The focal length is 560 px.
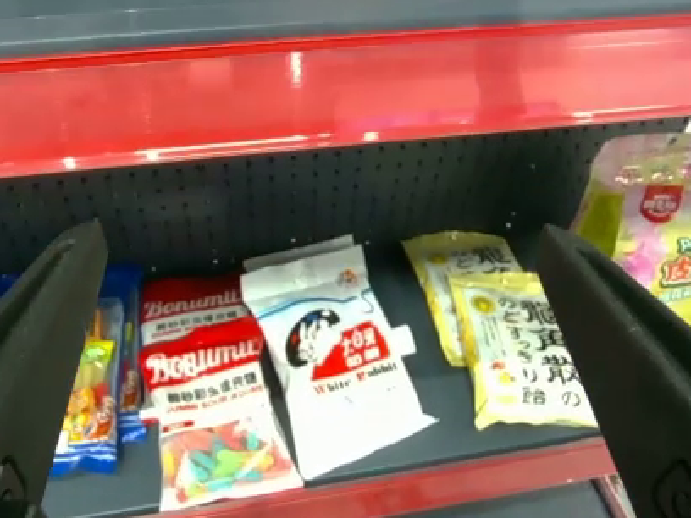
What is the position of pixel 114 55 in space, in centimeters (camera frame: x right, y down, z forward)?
(-7.8, -6.9, 18.0)

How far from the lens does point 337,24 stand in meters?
0.196

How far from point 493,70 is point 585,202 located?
0.437m

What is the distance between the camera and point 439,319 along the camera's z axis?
64.4 centimetres

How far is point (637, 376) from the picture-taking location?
10.2 centimetres

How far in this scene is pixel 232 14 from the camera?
19.2cm

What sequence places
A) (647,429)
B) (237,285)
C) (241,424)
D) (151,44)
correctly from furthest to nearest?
(237,285) > (241,424) > (151,44) > (647,429)

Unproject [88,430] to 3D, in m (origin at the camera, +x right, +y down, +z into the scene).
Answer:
(-0.236, 0.159, 0.484)

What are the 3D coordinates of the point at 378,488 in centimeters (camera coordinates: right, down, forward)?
(3.0, 21.7, 52.5)

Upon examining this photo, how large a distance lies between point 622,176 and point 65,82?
0.548 m

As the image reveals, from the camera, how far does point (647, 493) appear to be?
9.9 cm

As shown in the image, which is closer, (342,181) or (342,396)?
(342,396)

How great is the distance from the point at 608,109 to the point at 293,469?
408mm

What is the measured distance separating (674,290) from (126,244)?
585mm

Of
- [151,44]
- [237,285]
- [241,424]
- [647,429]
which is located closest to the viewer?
[647,429]

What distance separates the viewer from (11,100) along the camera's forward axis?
0.577 ft

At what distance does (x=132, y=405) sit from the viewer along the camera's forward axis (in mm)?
527

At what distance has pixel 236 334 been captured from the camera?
1.834 ft

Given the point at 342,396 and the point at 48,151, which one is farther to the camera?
the point at 342,396

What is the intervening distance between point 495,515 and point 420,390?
45.8 cm

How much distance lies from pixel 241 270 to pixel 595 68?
52.0 cm

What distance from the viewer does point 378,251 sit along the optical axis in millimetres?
724

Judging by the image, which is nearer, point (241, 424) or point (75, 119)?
point (75, 119)
